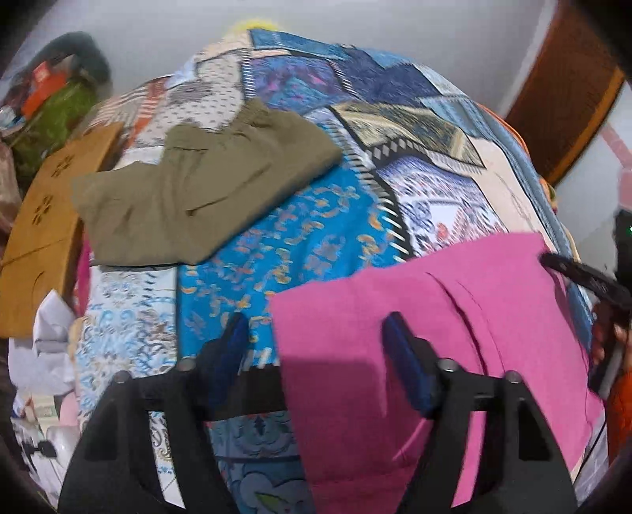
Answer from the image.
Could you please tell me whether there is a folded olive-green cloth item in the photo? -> Yes, a folded olive-green cloth item is lying on the patterned bedspread.
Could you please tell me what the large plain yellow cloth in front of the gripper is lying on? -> The large plain cloth in front of the gripper is actually pink, and it is lying on a patterned bedspread.
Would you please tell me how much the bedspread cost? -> Sorry, the photo can't show its price.
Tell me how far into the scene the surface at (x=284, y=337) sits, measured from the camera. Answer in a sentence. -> I'd say 11.0 centimetres.
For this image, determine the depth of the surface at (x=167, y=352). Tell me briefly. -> Close to 17.5 centimetres.
